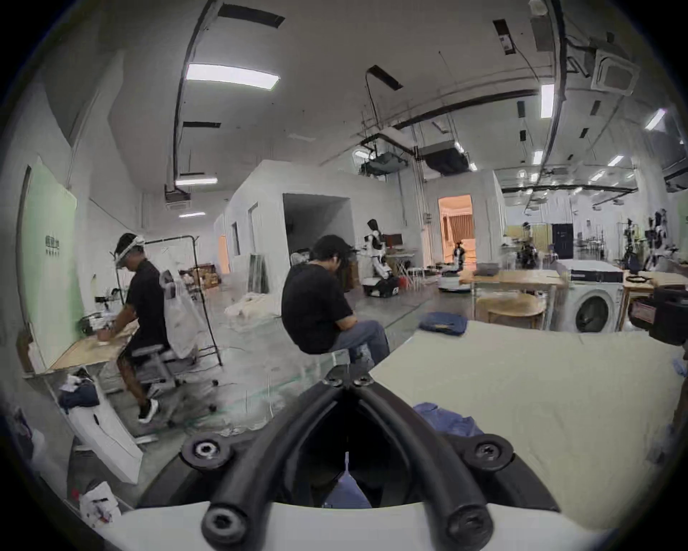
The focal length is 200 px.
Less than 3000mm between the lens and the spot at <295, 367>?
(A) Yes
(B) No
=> A
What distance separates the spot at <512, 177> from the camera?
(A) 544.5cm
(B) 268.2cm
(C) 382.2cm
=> A
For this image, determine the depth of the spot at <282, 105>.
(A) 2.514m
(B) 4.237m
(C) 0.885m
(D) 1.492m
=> B
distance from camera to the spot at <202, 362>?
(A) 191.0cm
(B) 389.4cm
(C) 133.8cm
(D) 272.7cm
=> A
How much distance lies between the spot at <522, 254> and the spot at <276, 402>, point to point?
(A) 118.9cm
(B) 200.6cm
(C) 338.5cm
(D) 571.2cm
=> C
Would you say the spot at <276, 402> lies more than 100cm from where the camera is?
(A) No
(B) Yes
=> B
